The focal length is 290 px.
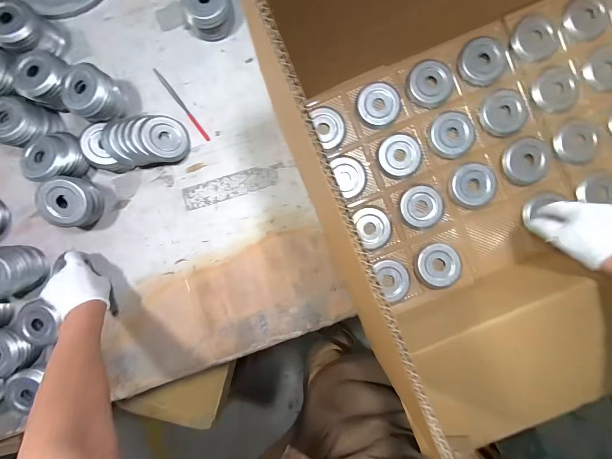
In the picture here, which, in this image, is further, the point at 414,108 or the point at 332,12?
the point at 332,12

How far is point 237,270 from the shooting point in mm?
562

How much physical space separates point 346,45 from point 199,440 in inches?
70.50

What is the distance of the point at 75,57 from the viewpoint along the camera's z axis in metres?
0.59

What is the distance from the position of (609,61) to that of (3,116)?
3.750 ft

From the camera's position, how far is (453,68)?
554 millimetres

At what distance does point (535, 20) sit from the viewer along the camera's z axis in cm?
54.1

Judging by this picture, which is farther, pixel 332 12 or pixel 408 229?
pixel 332 12

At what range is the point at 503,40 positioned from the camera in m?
0.55

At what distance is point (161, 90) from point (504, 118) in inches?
26.24

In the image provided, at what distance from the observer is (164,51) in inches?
22.84

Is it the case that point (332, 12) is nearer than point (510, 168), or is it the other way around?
point (510, 168)

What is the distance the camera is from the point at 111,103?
0.53m

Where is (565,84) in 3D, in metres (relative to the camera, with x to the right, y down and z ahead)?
(0.485, -0.271, 0.543)

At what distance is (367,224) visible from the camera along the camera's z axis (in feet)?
1.78

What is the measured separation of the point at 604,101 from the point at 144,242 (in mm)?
939

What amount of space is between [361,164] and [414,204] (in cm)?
12.2

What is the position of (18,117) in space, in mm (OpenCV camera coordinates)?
(-516, -200, 520)

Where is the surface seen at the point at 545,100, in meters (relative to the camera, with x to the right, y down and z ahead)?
(0.449, -0.242, 0.544)

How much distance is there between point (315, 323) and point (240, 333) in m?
0.15

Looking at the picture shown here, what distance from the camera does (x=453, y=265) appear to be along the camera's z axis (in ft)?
1.73
